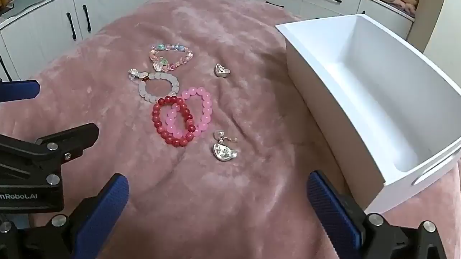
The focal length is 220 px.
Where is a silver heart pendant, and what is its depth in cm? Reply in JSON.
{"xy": [223, 153], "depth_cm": 25.2}
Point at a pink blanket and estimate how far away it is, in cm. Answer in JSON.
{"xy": [213, 249], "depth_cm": 17.5}
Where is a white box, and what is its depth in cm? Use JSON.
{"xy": [396, 122], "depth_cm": 25.0}
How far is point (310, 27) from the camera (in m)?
0.33
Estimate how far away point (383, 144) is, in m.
0.24
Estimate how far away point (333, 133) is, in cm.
22.9
